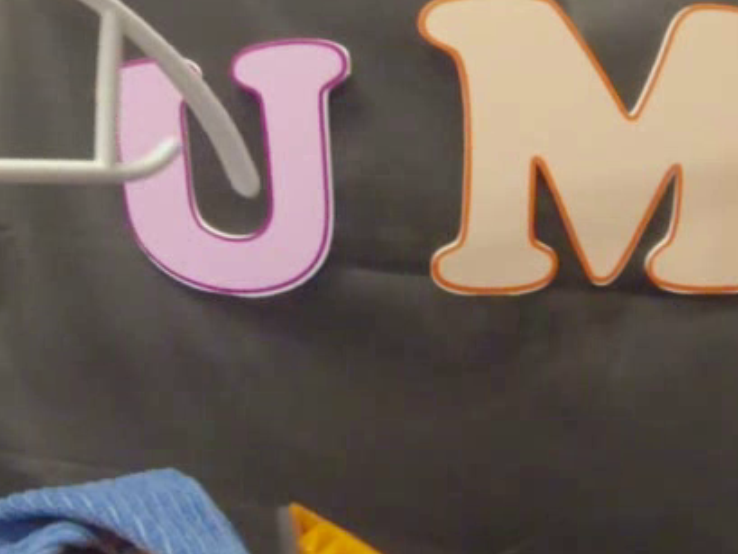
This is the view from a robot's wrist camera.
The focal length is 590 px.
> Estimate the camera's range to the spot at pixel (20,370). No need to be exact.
about 63 cm
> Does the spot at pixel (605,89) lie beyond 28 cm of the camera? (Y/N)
Y
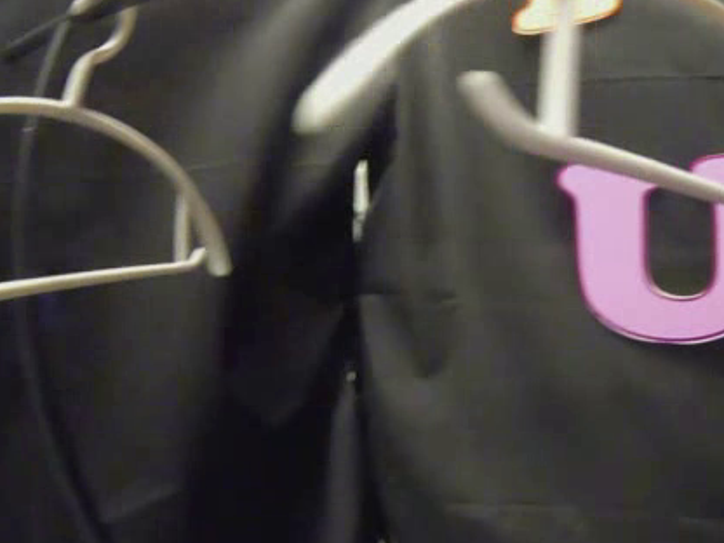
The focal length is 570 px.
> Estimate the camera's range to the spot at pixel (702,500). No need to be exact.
about 55 cm
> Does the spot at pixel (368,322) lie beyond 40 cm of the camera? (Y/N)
Y
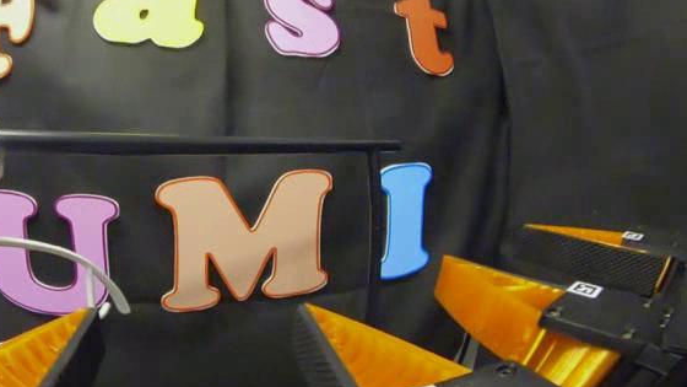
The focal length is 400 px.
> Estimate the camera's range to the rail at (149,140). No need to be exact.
about 24 cm
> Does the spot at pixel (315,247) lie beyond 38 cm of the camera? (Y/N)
Y
